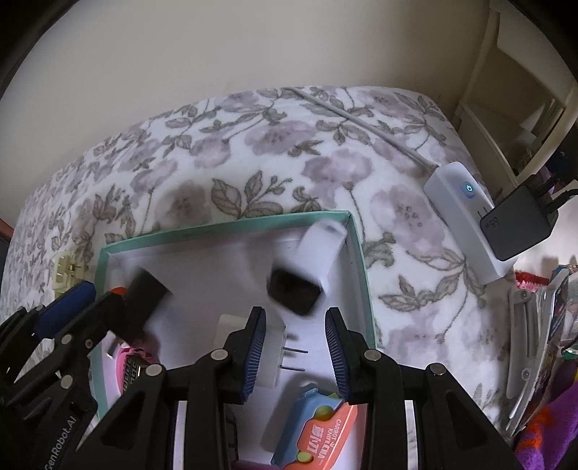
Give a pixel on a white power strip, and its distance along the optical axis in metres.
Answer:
(466, 224), 0.146 metres

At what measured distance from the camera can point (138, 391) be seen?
51 millimetres

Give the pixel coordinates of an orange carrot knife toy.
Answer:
(321,434)

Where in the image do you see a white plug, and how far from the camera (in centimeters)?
(270, 346), 12.1 centimeters

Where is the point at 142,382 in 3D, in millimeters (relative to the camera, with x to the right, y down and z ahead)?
(-54, 45, 56)

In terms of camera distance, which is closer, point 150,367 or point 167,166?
point 150,367

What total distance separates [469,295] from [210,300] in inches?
8.50

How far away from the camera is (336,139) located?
212 millimetres

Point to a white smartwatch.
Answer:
(307,268)

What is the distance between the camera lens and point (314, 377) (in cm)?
13.6

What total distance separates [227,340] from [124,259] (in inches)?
6.49

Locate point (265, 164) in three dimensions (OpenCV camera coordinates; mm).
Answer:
(-27, -88, 205)

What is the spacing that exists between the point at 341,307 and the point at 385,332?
1.54 inches

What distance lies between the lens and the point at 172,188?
0.675ft

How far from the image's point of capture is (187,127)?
24.5 centimetres

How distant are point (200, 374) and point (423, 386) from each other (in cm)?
7.9

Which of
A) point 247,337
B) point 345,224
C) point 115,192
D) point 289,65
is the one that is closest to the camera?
point 247,337

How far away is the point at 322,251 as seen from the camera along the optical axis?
13.5 centimetres

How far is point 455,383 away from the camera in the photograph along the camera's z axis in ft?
0.169

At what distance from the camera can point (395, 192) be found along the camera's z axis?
0.185 metres

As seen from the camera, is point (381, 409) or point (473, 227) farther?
point (473, 227)
